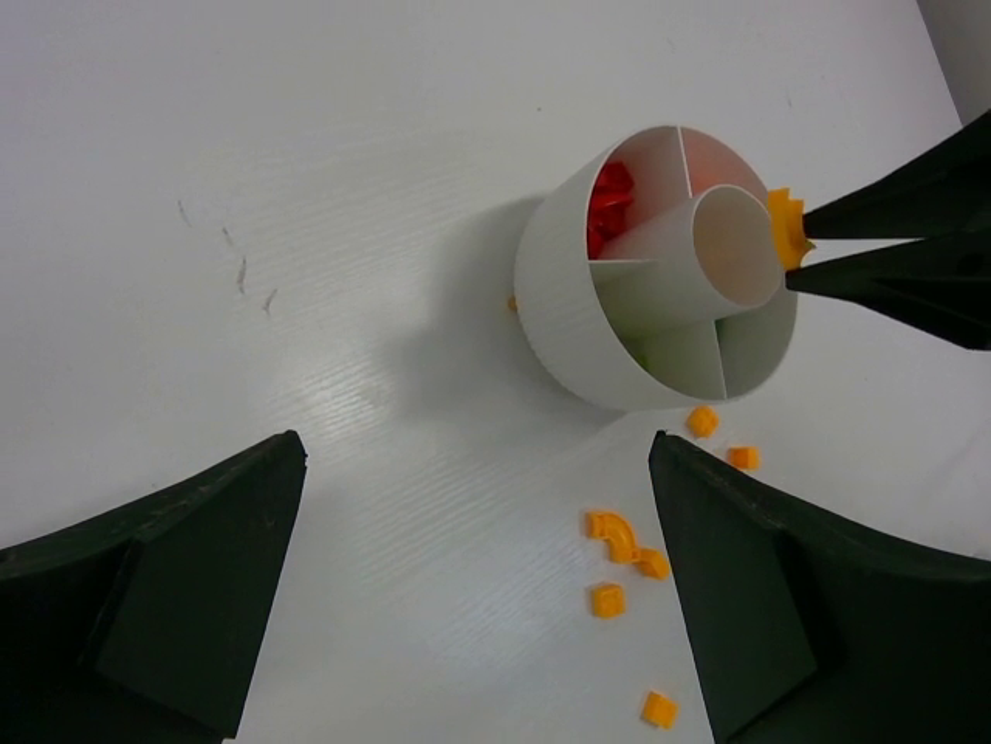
Sideways bump of the small orange brick at pixel (703, 419) with the gripper: trailing edge is right or left, camera view? left
Which side of the photo is the small orange brick at pixel (703, 419) not on, left or right? left
Would tapping the small block at pixel (658, 709) from the right move it closer to the middle of the image? yes
